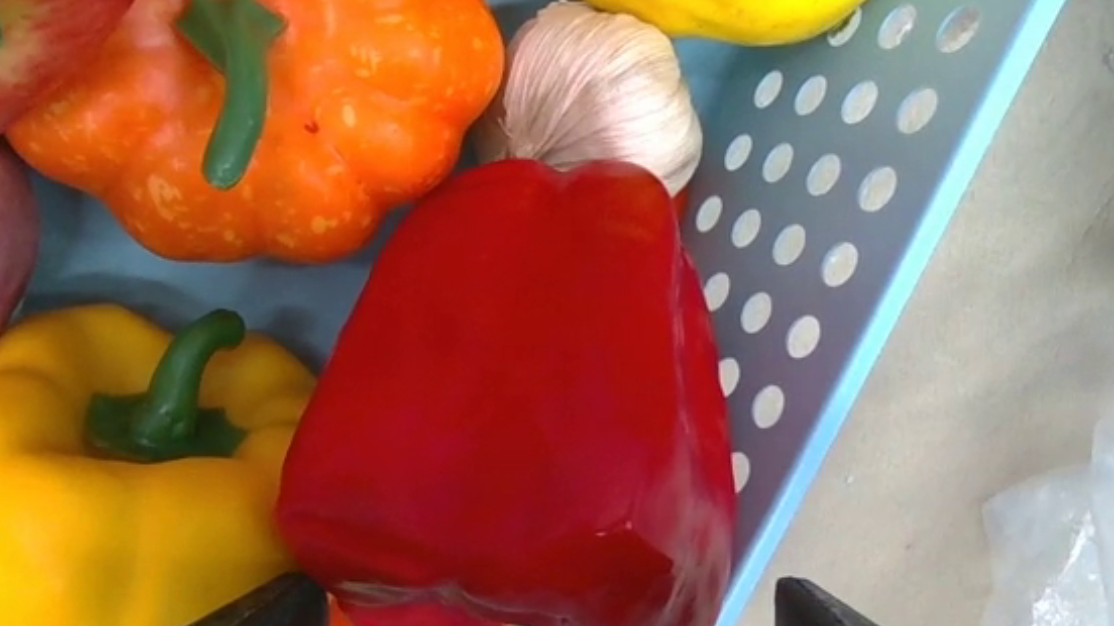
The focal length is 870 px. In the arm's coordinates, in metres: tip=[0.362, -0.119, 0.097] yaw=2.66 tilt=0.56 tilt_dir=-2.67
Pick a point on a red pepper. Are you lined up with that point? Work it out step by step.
Red pepper: pixel (505, 511)
Spot straight below the gripper: (547, 590)
Offset right in the picture ≈ -0.012 m
Offset up in the picture ≈ 0.027 m
Picture right, in the arm's axes = (cos(yaw), sin(yaw)) = (cos(2.66), sin(2.66)) = (-0.886, 0.463)
Picture up, in the arm's axes = (-sin(yaw), cos(yaw)) = (-0.463, -0.886)
Move = offset right · picture right + offset up · picture up = -0.012 · (-0.886, 0.463) + 0.027 · (-0.463, -0.886) = (-0.002, -0.029) m
Target = tip + move = (0.362, -0.119) + (-0.002, -0.029) = (0.360, -0.148) m
Length of the move = √((-0.002)² + (-0.029)²) = 0.029 m
Lined up (within 0.02 m)? 0.029 ≥ 0.02, so no
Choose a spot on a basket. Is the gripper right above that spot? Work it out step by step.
Basket: pixel (848, 118)
Spot straight below the gripper: (547, 590)
Offset right in the picture ≈ 0.071 m
Offset up in the picture ≈ 0.074 m
Picture right, in the arm's axes = (cos(yaw), sin(yaw)) = (cos(2.66), sin(2.66)) = (-0.886, 0.463)
Picture up, in the arm's axes = (-sin(yaw), cos(yaw)) = (-0.463, -0.886)
Move = offset right · picture right + offset up · picture up = 0.071 · (-0.886, 0.463) + 0.074 · (-0.463, -0.886) = (-0.097, -0.033) m
Target = tip + move = (0.362, -0.119) + (-0.097, -0.033) = (0.265, -0.152) m
Length of the move = √((-0.097)² + (-0.033)²) = 0.102 m
Lined up (within 0.02 m)? 0.102 ≥ 0.02, so no
